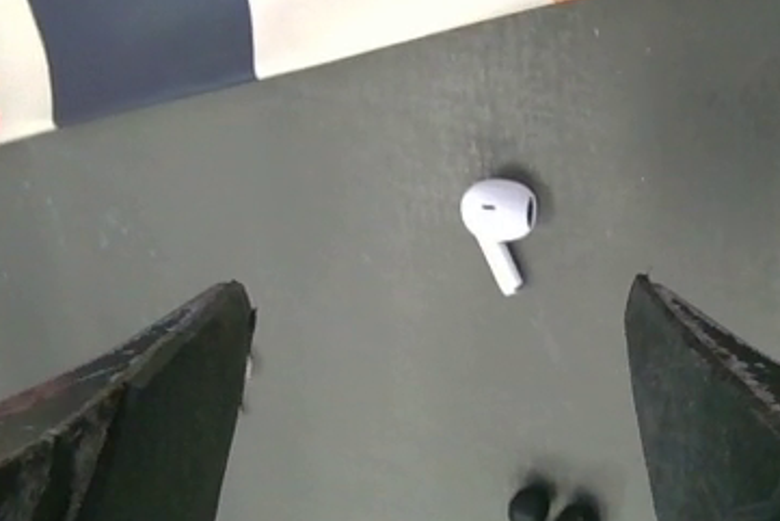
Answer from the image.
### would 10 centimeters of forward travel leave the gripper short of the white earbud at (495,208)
no

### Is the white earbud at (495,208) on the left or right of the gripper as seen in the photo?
right

